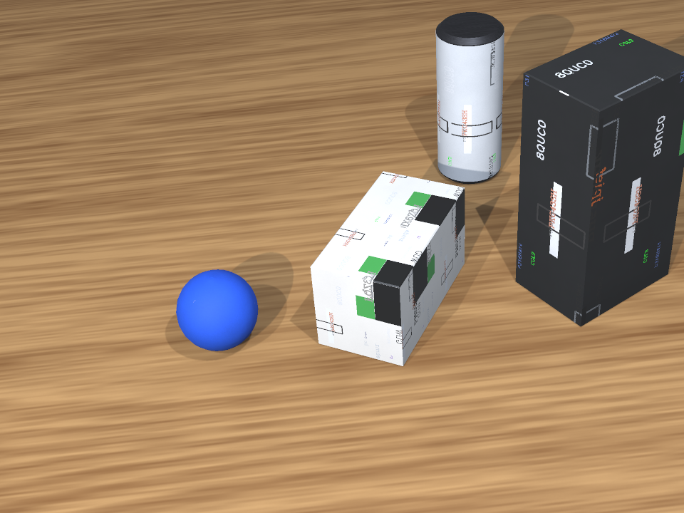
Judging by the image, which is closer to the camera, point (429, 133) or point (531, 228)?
point (531, 228)

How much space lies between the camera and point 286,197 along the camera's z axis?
0.919 metres

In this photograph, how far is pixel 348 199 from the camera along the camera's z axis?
2.983 feet

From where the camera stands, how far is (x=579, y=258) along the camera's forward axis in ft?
2.412

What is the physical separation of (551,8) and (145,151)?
0.469m

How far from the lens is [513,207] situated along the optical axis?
0.885 meters

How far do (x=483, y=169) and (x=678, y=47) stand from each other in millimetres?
308

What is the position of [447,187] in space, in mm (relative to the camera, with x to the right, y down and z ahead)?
(76, -50, 790)

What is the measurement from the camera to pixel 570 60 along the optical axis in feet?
2.334

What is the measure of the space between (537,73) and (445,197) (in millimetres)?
120

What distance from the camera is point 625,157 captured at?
0.699 metres

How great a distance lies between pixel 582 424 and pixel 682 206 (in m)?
0.257

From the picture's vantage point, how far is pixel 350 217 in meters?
0.768

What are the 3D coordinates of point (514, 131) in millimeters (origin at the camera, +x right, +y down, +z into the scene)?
(154, -111, 976)

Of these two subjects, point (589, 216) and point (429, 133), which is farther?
point (429, 133)

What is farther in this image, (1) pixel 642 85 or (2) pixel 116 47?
(2) pixel 116 47

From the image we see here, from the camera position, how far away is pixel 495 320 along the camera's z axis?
779mm
